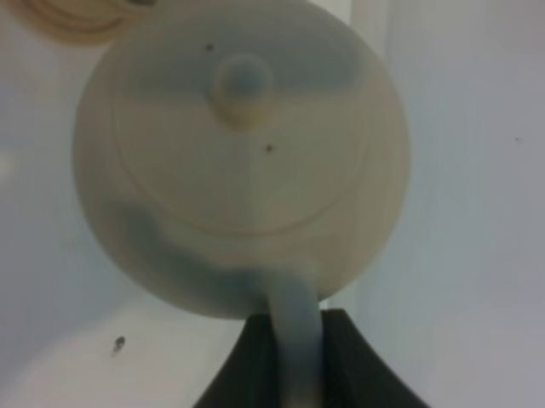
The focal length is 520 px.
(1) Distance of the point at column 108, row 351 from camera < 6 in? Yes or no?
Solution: No
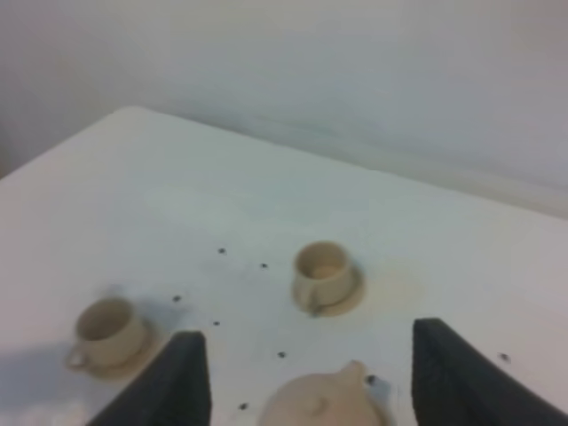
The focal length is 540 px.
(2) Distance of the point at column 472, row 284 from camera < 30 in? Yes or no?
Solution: Yes
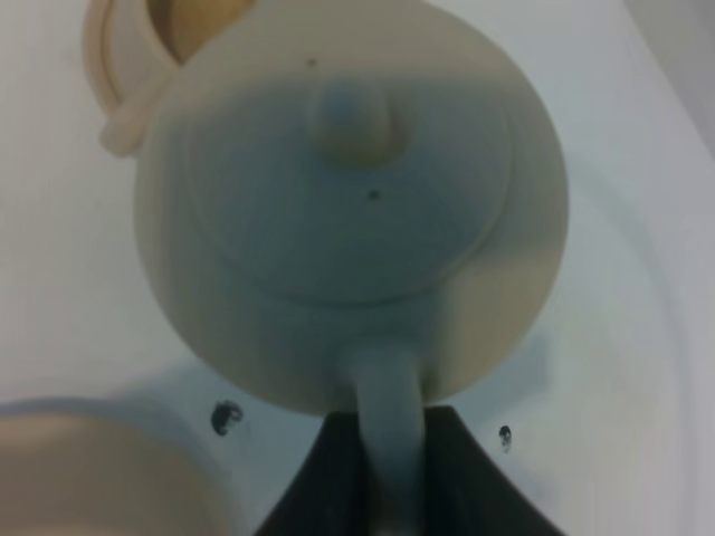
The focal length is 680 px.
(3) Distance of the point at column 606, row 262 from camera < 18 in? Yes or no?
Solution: Yes
